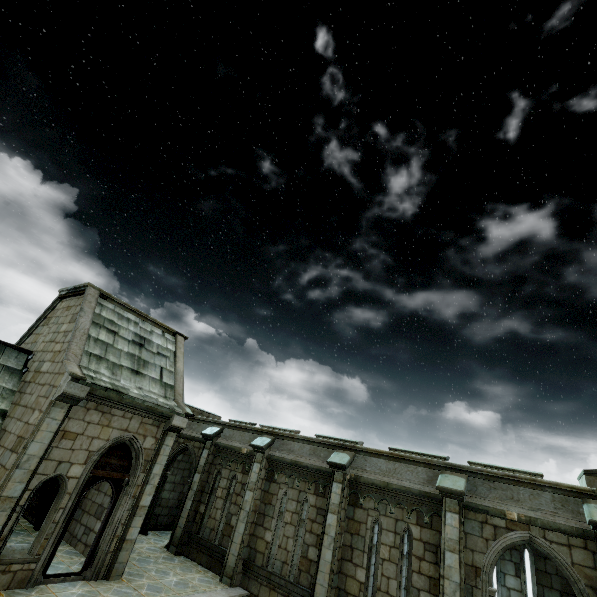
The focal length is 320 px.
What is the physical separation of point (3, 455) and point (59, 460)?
1.39m

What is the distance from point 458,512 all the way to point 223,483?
9.54 meters

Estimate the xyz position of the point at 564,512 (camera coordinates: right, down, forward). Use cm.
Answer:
(691, 556, 816)

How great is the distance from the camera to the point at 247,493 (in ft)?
42.2

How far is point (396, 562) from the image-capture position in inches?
377

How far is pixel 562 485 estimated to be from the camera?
8317 millimetres

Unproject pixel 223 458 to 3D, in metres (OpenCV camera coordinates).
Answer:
(-3.39, 7.31, 14.77)

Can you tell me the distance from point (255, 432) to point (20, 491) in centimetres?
806

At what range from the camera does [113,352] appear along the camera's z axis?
37.4ft

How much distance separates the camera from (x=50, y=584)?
875cm

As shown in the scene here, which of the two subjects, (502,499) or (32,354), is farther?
(32,354)

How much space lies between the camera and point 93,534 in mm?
11268

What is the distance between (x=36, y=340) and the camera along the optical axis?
12.3m

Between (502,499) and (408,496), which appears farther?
(408,496)

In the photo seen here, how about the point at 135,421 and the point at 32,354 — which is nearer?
the point at 135,421

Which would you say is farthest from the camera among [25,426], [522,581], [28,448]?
[522,581]

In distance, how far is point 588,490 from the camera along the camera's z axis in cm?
802

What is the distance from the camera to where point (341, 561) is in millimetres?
10339

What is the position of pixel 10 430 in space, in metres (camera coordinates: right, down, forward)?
(-8.26, 3.80, 9.47)

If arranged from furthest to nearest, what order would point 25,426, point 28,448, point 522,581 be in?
1. point 522,581
2. point 25,426
3. point 28,448

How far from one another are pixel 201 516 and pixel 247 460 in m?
2.99

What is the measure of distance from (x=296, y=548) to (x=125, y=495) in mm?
6055

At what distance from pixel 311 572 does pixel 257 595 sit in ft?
7.27
